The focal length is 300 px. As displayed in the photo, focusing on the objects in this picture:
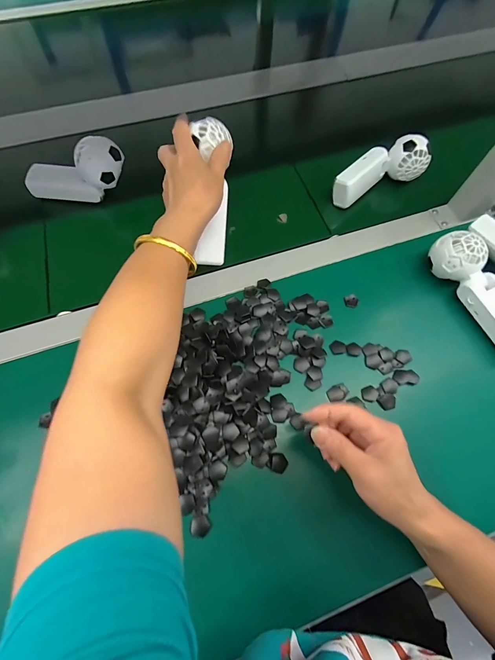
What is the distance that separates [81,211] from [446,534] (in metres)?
0.61

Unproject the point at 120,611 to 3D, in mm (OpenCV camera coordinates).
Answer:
(-47, 103, 111)

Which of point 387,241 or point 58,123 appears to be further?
point 58,123

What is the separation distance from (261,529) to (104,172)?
490 millimetres

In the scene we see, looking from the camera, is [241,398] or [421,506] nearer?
[421,506]

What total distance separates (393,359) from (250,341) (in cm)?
17.6

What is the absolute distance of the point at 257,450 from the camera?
331mm

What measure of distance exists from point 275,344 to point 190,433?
5.56 inches

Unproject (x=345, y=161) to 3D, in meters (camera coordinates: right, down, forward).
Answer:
(0.156, -0.270, 0.486)

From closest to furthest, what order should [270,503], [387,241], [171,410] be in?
1. [171,410]
2. [270,503]
3. [387,241]

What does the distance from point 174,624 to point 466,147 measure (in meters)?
0.88

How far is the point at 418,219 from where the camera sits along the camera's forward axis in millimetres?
462

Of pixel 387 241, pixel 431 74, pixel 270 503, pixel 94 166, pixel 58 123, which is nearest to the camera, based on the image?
pixel 270 503

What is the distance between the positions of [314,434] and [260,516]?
5.80 inches

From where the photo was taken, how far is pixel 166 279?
263mm

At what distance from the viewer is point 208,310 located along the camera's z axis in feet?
1.29

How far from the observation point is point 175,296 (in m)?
0.27

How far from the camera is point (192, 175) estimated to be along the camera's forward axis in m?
0.31

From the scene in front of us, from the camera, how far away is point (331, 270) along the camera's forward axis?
537 mm

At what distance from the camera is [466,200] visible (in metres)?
0.46

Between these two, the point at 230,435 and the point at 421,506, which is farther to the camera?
the point at 230,435

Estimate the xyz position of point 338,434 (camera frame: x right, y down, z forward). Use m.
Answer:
(0.083, 0.095, 0.278)

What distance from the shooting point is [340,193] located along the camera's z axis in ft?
1.49
